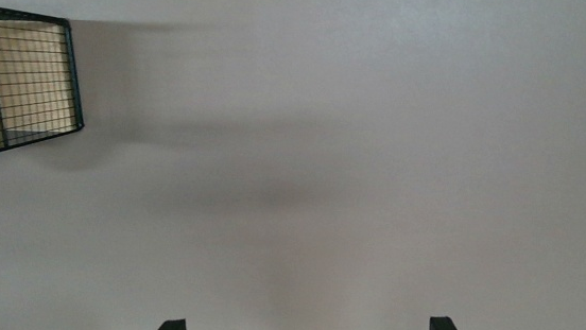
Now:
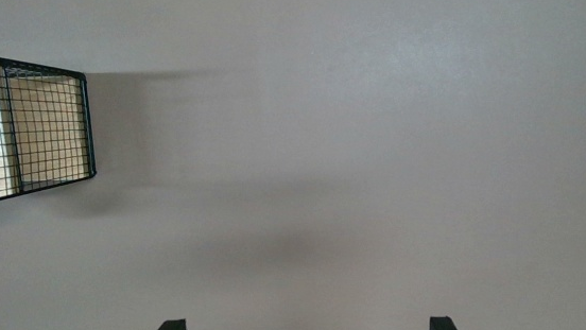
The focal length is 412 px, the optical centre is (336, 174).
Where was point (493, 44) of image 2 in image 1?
[500, 13]
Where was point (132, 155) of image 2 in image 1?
[120, 109]
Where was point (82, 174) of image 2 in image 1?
[69, 127]
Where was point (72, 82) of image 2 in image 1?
[55, 29]
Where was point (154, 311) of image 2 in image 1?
[144, 264]
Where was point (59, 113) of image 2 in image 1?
[43, 62]
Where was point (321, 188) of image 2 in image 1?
[313, 153]
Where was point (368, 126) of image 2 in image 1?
[365, 93]
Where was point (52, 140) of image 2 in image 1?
[36, 92]
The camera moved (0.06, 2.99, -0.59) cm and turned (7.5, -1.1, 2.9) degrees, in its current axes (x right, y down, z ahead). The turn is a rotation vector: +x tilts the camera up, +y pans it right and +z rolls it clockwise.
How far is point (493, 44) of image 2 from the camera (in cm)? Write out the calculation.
Match in image 1: (500, 13)
Lens distortion: small
With the camera's turn undone = (500, 13) rotated by (-7.5, 1.1, -2.9) degrees = (495, 64)
Parallax in y = 64 - 44 = 20 px
Pixels from centre = 64 - 174 = -110 px
Depth = (focal length × move down - pixels from centre × move ahead) / parallax = (412 × 2.99 - (-110) × (-0.59)) / 20 = (1231.88 - 64.9) / 20 = 1166.98 / 20 = 58.3 cm
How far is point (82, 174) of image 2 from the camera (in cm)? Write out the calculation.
Match in image 1: (69, 127)
Lens distortion: small
With the camera's turn undone = (69, 127) rotated by (-7.5, 1.1, -2.9) degrees = (81, 194)
Parallax in y = 194 - 174 = 20 px
Pixels from centre = 194 - 174 = 20 px
Depth = (focal length × move down - pixels from centre × move ahead) / parallax = (412 × 2.99 - 20 × (-0.59)) / 20 = (1231.88 - (-11.8)) / 20 = 1243.68 / 20 = 62.2 cm
